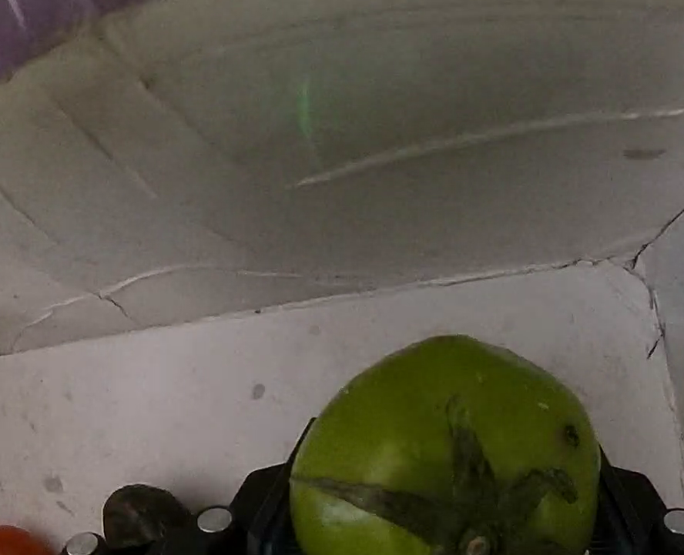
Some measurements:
<question>how far between the point at [424, 524] and the green fruit near [447, 485]
Measure in inches.</question>
<answer>Roughly 0.3 in.</answer>
<question>how far between the point at [484, 531] and the point at [259, 337]
Measure in inches.</question>
<answer>The distance is about 3.9 in.</answer>
<question>Need depth of the green fruit near [447, 485] from the camera. Measure in inches.</question>
<answer>2.7 in or so.</answer>
<question>What is the distance between the camera and the point at [447, 441] in inches?</question>
<answer>Around 2.8 in.</answer>
